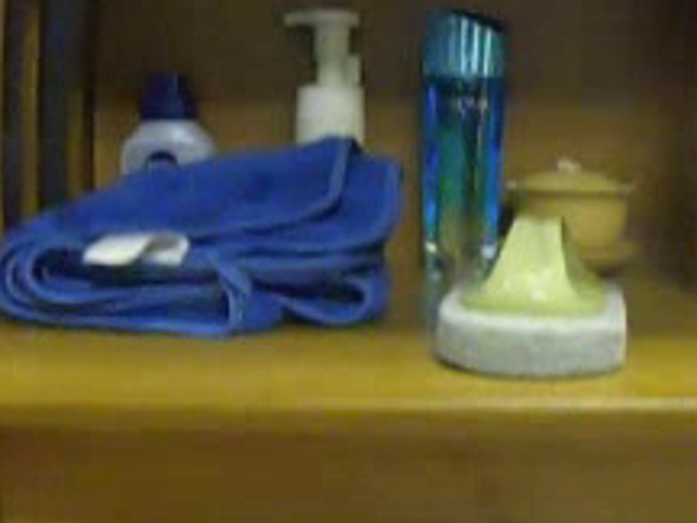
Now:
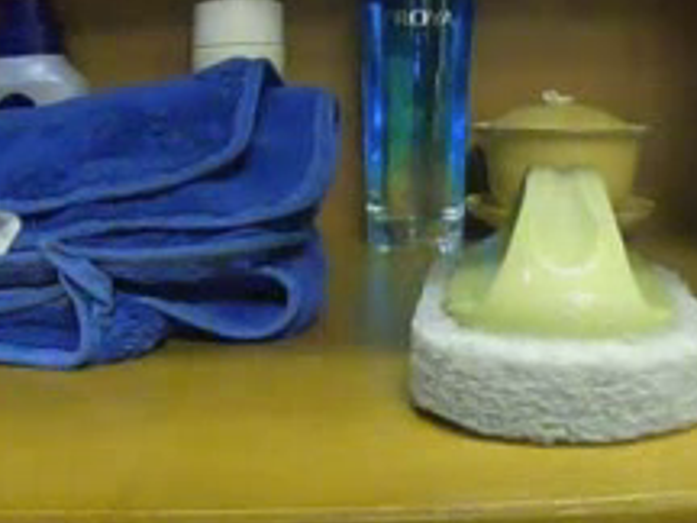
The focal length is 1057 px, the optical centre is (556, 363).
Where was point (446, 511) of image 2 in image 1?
[458, 405]
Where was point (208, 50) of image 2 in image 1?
[307, 124]
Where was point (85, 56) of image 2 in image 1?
[213, 123]
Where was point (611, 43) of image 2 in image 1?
[611, 119]
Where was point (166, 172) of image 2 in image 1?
[286, 213]
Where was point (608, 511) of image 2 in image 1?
[537, 409]
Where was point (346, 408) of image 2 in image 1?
[398, 360]
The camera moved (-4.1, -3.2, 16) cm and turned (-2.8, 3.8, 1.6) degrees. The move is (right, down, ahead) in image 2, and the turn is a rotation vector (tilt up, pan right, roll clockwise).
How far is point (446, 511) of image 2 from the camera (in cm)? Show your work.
Match in image 1: (458, 405)
Lens distortion: too large to triangulate
Estimated depth ≈ 20.1 cm
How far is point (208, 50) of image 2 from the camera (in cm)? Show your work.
Match in image 1: (307, 124)
Lens distortion: too large to triangulate
Estimated depth ≈ 45.6 cm
